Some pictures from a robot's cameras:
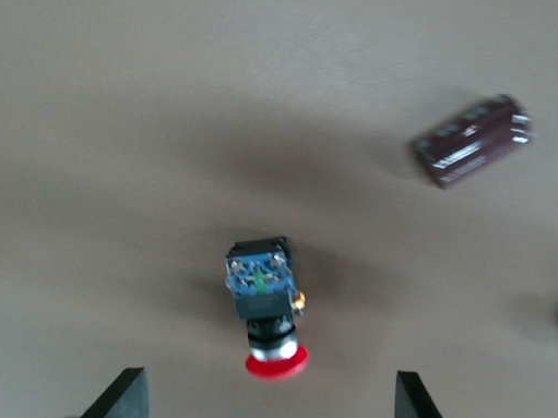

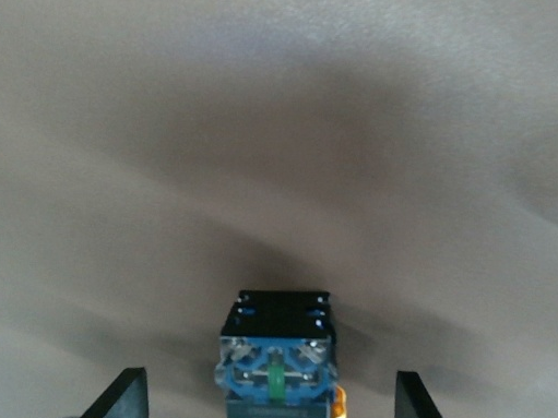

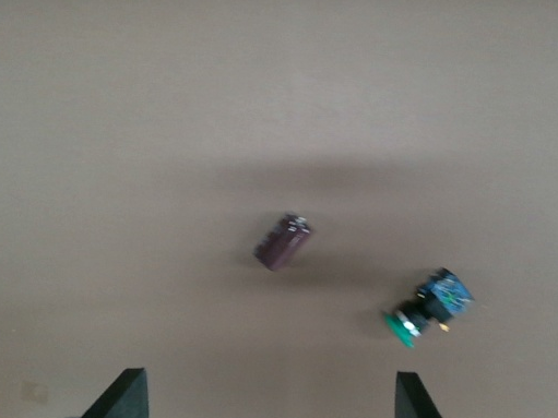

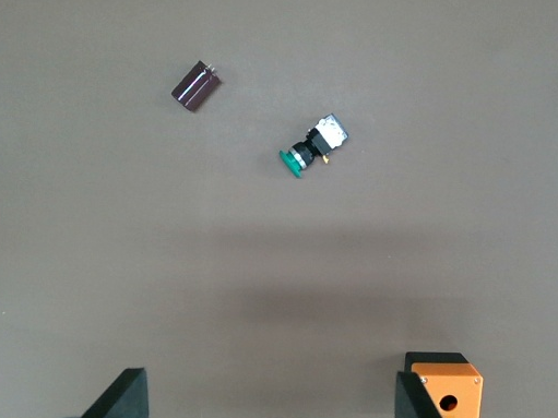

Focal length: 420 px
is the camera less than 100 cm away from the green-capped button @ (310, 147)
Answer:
yes
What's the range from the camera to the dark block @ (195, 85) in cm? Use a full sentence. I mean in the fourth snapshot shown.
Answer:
From where the picture was taken, the dark block @ (195, 85) is about 48.7 cm away.
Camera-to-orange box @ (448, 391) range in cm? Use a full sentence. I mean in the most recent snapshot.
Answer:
The distance from the camera to the orange box @ (448, 391) is 48.2 cm.
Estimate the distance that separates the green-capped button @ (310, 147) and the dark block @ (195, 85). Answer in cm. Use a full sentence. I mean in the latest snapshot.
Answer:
The vector from the green-capped button @ (310, 147) to the dark block @ (195, 85) has a length of 14.7 cm.
